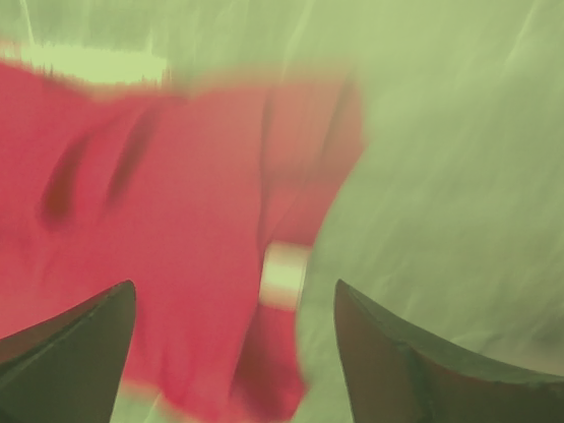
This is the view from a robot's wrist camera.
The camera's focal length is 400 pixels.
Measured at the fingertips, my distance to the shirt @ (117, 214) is 13.4 cm.
